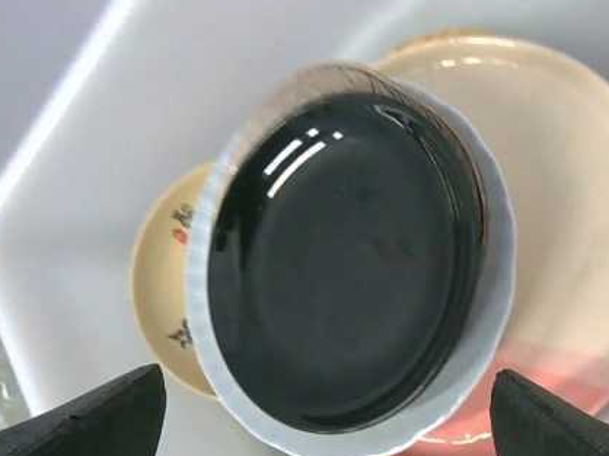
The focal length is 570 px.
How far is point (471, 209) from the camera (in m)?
0.216
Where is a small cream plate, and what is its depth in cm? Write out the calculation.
Position in the image: (159, 257)
Opposite edges: (170, 187), (173, 375)
Size in pixels = √((173 - 170)² + (375 - 187)²) = 188 px
Actual size ≈ 11.7 cm
Depth = focal length × actual size / size in pixels = 570 × 11.7 / 188 = 35.5 cm
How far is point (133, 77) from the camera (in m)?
0.304
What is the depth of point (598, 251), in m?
0.245
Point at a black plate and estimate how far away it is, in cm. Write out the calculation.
Position in the image: (347, 249)
Opposite edges: (304, 429), (382, 96)
Size in pixels = √((382 - 304)² + (429 - 96)²) = 342 px
Actual size ≈ 14.9 cm
Depth = focal length × actual size / size in pixels = 570 × 14.9 / 342 = 24.8 cm
